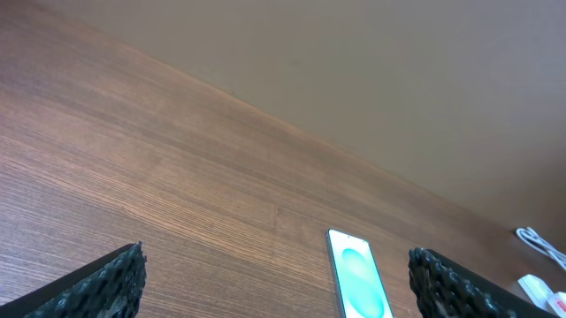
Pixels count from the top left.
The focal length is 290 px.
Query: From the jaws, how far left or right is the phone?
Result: 90 millimeters right, approximately.
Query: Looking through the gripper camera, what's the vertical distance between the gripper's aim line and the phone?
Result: 212 millimeters down.
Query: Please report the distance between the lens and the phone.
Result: Maybe 333 millimeters.
